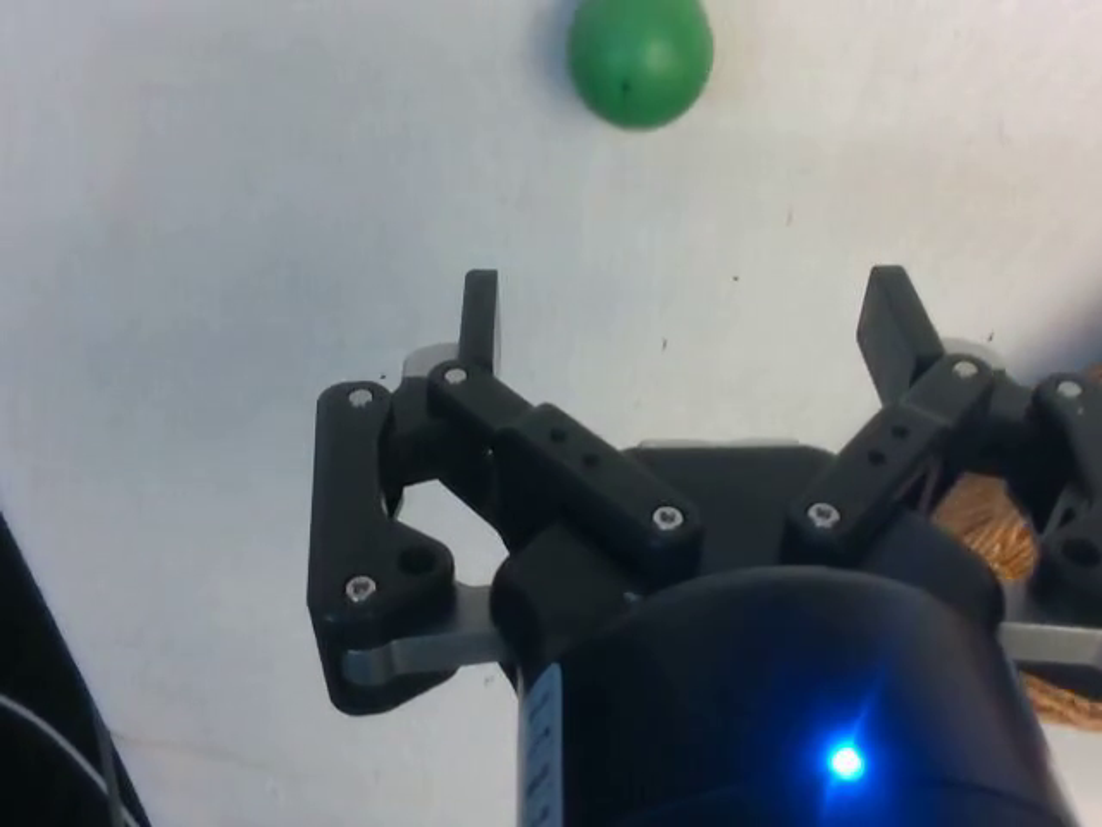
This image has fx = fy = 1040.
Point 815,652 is 26.0 cm above the table.
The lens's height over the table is 32.2 cm.
